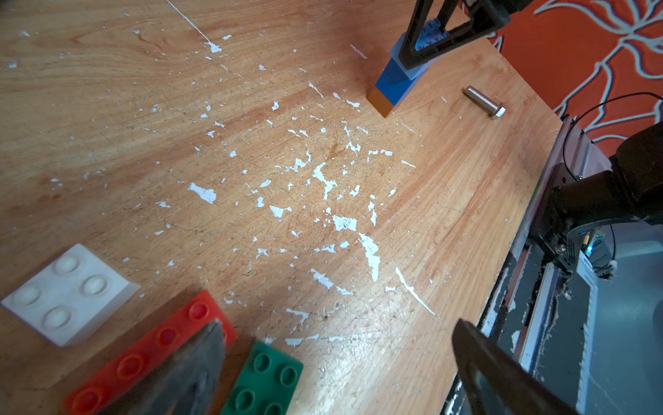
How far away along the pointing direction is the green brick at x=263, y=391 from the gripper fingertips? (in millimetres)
8mm
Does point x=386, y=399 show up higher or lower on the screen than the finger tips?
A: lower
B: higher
A: lower
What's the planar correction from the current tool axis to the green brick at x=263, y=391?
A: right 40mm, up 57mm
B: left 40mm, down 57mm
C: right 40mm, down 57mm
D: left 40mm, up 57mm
B: left 40mm, down 57mm
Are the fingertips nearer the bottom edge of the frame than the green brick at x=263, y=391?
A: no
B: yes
A: no
